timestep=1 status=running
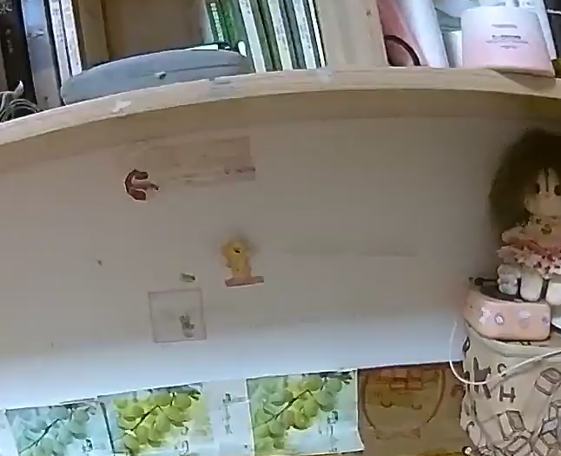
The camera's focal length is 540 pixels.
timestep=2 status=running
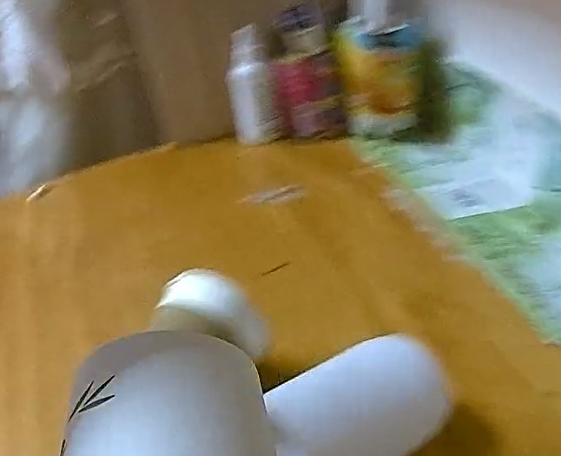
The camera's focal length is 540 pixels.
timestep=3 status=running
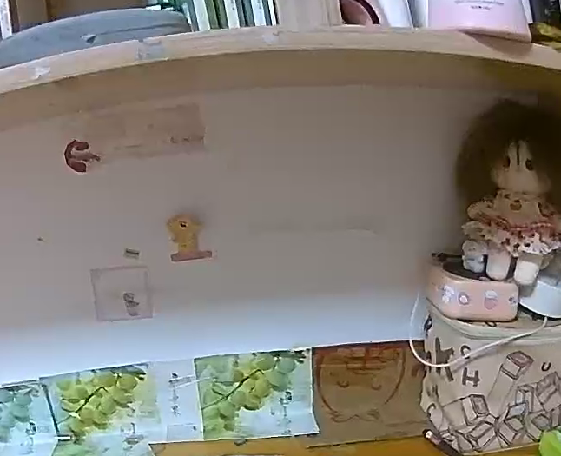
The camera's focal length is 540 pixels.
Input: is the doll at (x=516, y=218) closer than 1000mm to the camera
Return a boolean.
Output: True
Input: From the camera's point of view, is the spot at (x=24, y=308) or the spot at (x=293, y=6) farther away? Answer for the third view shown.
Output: Farther: the spot at (x=24, y=308)
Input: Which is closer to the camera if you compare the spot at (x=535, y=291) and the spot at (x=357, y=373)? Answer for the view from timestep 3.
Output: The nearer one is the spot at (x=535, y=291).
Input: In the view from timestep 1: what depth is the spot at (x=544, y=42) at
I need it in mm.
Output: Depth: 392mm.
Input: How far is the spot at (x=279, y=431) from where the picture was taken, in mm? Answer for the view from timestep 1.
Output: Estimated at 726mm.
